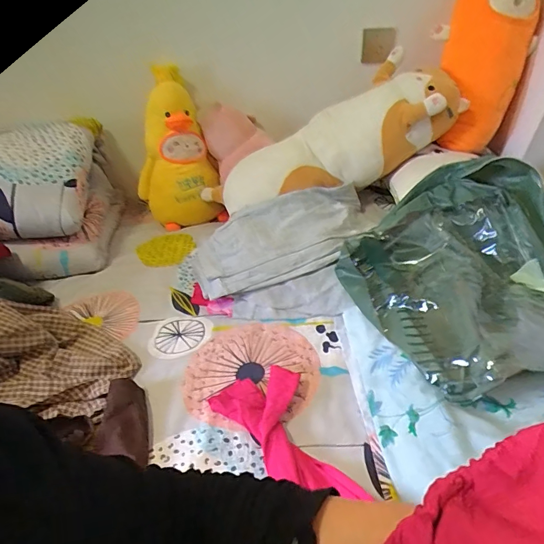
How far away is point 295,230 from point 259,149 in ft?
0.933

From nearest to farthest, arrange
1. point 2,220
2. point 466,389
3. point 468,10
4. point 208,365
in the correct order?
point 466,389, point 208,365, point 2,220, point 468,10

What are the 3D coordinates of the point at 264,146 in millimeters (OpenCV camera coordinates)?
(-20, -348, 1172)

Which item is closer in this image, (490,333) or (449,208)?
(490,333)

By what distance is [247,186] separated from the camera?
1.146 metres

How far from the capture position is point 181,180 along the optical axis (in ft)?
3.973

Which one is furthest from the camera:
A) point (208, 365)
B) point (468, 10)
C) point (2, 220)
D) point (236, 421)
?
point (468, 10)

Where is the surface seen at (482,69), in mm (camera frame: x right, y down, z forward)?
(562, -541, 1128)

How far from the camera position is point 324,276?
956mm

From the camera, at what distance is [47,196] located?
1031 millimetres

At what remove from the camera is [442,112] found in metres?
1.043

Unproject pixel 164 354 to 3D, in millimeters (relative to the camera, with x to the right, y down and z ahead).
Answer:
(-225, 172, 887)

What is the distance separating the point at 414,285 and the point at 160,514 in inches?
24.58

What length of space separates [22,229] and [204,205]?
46.7cm

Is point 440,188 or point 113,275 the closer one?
point 440,188

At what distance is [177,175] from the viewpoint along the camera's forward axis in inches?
47.35

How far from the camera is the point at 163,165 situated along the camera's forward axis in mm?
1159

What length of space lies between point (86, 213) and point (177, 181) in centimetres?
26.1

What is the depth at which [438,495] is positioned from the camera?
0.888 ft

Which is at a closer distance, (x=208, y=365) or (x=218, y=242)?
(x=208, y=365)

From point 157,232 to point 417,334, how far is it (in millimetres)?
832

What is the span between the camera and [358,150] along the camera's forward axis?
1055 millimetres

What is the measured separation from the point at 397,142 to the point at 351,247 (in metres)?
0.366
